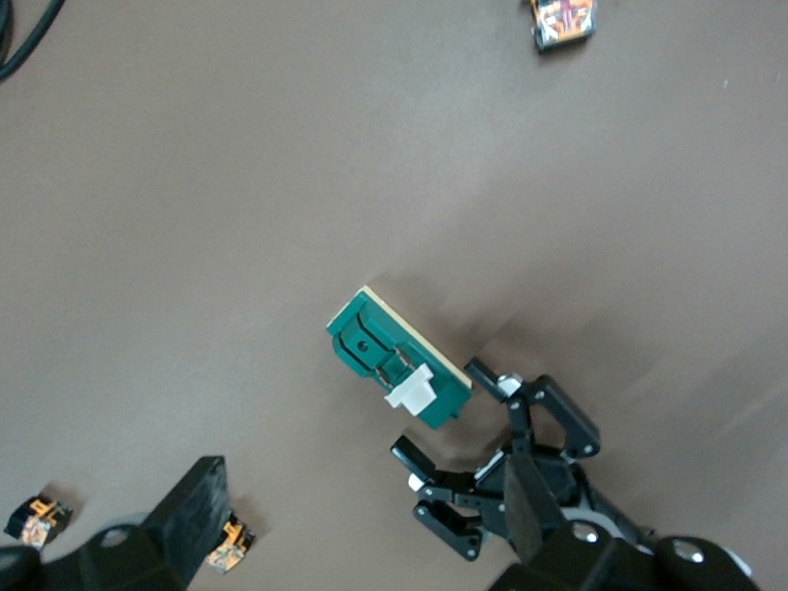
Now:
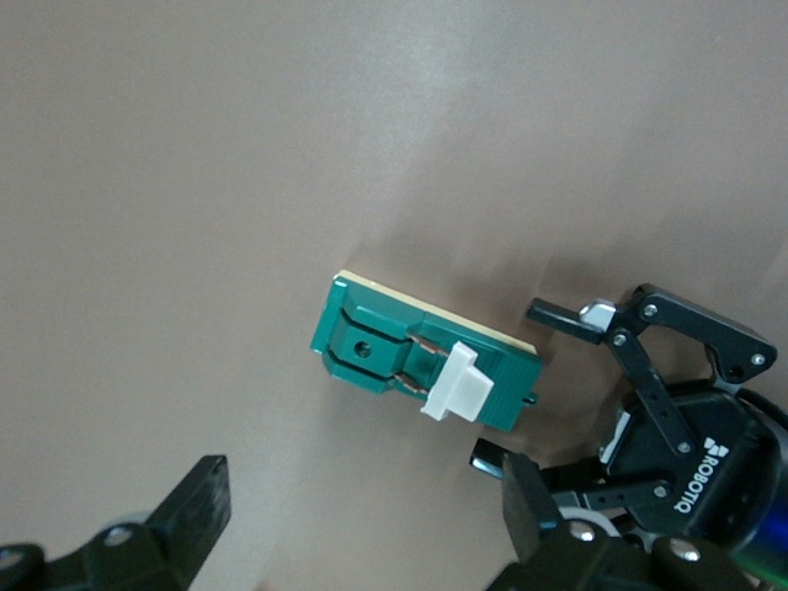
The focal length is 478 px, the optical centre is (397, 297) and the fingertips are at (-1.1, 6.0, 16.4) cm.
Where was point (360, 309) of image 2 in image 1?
[370, 321]
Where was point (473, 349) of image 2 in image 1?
[432, 371]
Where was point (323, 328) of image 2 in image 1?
[339, 320]
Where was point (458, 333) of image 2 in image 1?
[426, 357]
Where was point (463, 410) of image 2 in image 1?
[411, 407]
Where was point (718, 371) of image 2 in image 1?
[565, 447]
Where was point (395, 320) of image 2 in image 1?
[390, 336]
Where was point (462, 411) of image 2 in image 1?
[410, 407]
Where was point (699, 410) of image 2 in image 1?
[545, 467]
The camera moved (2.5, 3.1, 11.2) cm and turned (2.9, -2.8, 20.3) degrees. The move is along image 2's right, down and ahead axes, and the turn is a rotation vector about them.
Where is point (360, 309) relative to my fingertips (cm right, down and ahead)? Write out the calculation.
Match in image 1: (370, 321)
Lens distortion: small
Corrected for the turn = (370, 321) rotated by (-2.9, 2.8, -20.3) degrees = (407, 349)
Shift in x = 407 - 360 = 47 px
Pixels from centre = 407 - 397 = 10 px
Depth = (focal length * move right - pixels from centre * move ahead) / shift = (478 * 2.5 - 10 * 11.2) / 47 = (1195 - 112) / 47 = 1083 / 47 = 23.0 cm
Right of the camera = (x - centre x) * depth / focal length = (360 - 397) * 23.0 / 478 = -1.8 cm
Down from the camera = (y - centre y) * depth / focal length = (309 - 297) * 23.0 / 478 = 0.6 cm
From the fingertips = (right, down, depth) - fingertips = (-1.8, 0.6, 23.0) - (-1.1, 6.0, 16.4) = (-0.7, -5.4, 6.6) cm
Between the fingers? no
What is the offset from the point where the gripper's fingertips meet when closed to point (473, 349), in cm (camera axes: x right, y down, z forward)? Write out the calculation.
Match in image 1: (432, 371)
Lens distortion: small
Corrected for the turn = (432, 371) rotated by (-2.9, 2.8, -20.3) degrees = (484, 375)
Shift in y = 375 - 349 = 26 px
Pixels from centre = 375 - 297 = 78 px
Depth = (focal length * move down - pixels from centre * move ahead) / shift = (478 * 3.1 - 78 * 11.2) / 26 = (1481.8 - 873.6) / 26 = 608.2 / 26 = 23.4 cm
Right of the camera = (x - centre x) * depth / focal length = (473 - 397) * 23.4 / 478 = 3.7 cm
Down from the camera = (y - centre y) * depth / focal length = (349 - 297) * 23.4 / 478 = 2.5 cm
From the fingertips = (right, down, depth) - fingertips = (3.7, 2.5, 23.4) - (-1.1, 6.0, 16.4) = (4.8, -3.5, 7.0) cm
Between the fingers? no
